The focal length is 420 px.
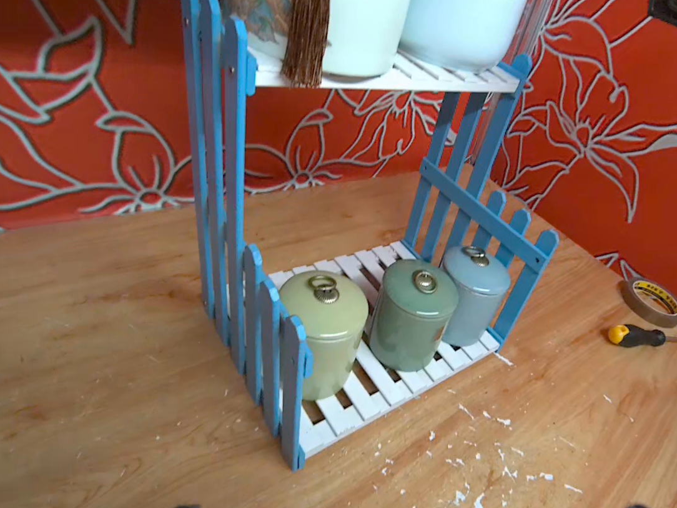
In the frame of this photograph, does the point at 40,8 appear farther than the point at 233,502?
Yes

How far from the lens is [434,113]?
0.840 metres

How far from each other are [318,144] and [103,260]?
1.186ft

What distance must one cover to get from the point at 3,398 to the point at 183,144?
34.6cm

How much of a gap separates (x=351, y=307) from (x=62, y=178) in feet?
1.321

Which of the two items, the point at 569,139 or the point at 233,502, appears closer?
the point at 233,502

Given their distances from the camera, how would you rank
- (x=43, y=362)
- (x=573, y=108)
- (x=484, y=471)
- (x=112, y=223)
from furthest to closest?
(x=573, y=108), (x=112, y=223), (x=43, y=362), (x=484, y=471)

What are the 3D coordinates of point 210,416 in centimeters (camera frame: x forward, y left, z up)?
(39.2, 11.2, -13.8)

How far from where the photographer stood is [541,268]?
0.424 m

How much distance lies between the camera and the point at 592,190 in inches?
31.09

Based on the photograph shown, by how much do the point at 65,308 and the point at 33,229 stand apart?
5.24 inches

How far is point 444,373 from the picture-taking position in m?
0.449

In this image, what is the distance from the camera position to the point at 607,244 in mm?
778

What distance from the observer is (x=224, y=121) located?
0.300 meters

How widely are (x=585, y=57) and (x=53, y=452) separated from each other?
94.7 centimetres

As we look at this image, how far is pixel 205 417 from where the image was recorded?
0.392m

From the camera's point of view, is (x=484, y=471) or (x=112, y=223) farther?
(x=112, y=223)

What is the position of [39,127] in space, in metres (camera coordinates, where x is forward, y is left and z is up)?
(0.525, 0.317, 0.125)

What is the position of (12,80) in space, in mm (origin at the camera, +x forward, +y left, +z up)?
(495, 321, 160)

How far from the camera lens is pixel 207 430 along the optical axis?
1.255 ft

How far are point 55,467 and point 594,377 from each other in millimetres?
567

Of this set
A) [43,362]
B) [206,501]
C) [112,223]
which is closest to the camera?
[206,501]

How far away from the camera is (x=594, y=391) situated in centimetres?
47.8
